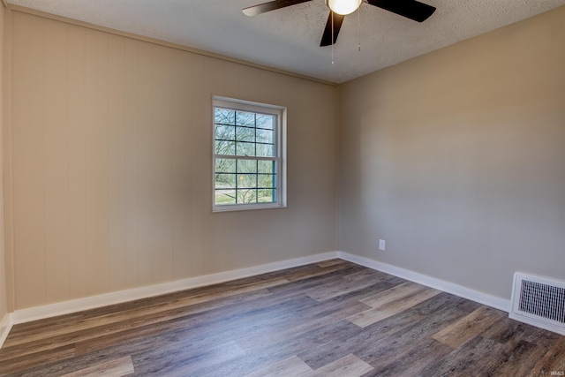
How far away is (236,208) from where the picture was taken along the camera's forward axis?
3445mm

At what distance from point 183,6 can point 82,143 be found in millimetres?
1448

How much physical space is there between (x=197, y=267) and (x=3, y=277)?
153 cm

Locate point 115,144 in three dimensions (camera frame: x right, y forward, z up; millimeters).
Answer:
(-1545, 2734, 408)

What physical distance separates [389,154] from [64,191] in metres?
3.36

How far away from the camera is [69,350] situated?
2.02 meters

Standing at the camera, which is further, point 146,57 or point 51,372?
point 146,57

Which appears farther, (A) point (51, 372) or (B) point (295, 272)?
(B) point (295, 272)

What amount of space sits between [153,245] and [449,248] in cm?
299

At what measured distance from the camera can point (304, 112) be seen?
12.8 feet

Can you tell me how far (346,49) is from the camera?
309 centimetres

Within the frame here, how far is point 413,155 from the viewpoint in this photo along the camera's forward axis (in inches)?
131

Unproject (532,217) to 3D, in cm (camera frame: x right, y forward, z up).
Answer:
(208, 246, -24)

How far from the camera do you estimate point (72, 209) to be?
2570 mm

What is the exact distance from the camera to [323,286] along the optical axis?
10.4 feet

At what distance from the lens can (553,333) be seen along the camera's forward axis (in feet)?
7.30

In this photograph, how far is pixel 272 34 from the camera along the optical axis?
9.14ft

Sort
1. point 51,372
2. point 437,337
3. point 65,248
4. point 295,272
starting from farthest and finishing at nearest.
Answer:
point 295,272
point 65,248
point 437,337
point 51,372

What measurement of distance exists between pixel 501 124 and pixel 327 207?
86.4 inches

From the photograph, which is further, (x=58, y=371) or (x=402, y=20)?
(x=402, y=20)

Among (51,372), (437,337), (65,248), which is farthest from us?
(65,248)

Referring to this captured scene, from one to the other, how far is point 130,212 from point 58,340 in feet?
3.64

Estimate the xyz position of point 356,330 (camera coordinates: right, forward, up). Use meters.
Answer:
(0.57, 2.27, -1.09)
